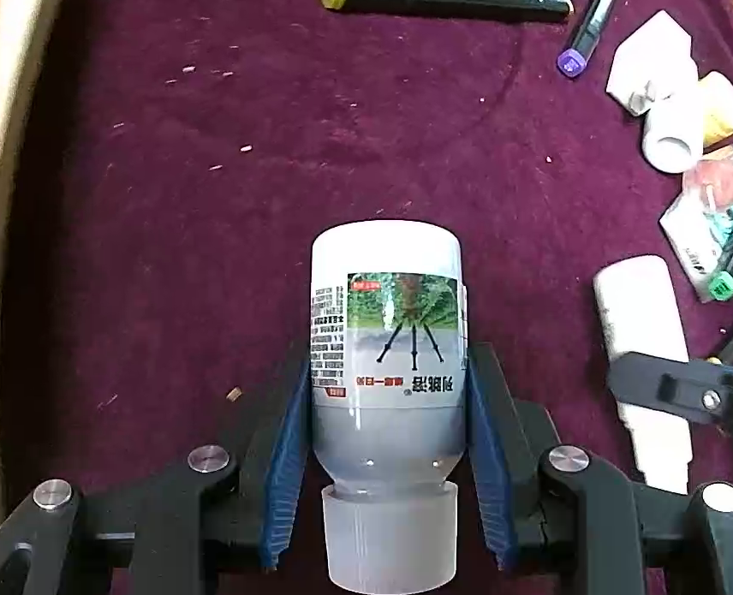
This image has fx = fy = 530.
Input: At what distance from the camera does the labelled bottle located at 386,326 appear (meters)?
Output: approximately 0.107 m
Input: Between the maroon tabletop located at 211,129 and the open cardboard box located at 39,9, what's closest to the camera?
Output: the open cardboard box
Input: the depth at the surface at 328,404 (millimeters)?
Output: approximately 110 mm
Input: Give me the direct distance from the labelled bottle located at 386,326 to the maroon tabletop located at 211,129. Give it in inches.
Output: approximately 4.1 in
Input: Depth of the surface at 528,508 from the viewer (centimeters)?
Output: approximately 7.6 cm
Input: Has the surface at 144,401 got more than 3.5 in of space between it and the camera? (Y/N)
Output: Y
